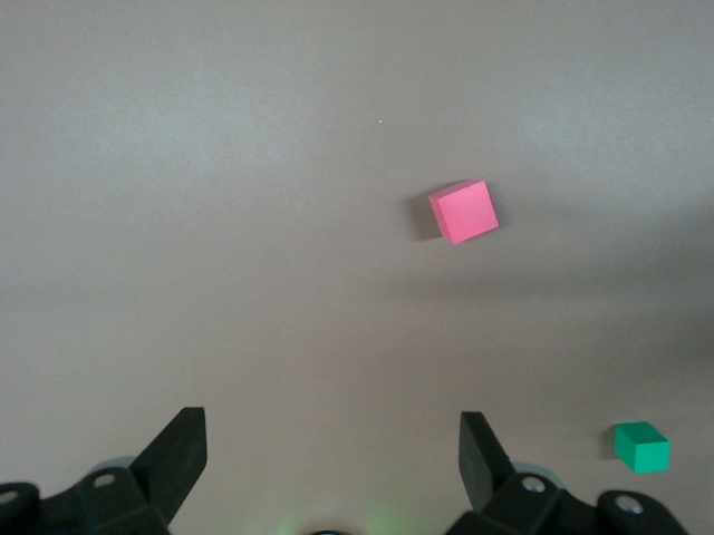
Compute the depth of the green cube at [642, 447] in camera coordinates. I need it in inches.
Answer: 24.2 in, roughly.
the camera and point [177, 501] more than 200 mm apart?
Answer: no
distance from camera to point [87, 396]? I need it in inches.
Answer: Point [87, 396] sits about 24.7 in away.
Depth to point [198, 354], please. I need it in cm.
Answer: Roughly 61.5 cm.
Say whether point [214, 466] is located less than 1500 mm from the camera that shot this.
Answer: yes
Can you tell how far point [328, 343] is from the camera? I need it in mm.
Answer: I'd estimate 616 mm.
